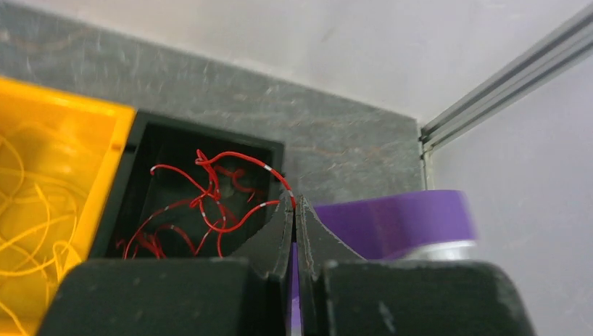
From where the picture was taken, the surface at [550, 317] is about 0.281 metres away.
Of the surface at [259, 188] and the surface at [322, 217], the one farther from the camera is the surface at [259, 188].
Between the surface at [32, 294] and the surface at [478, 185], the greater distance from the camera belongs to the surface at [478, 185].
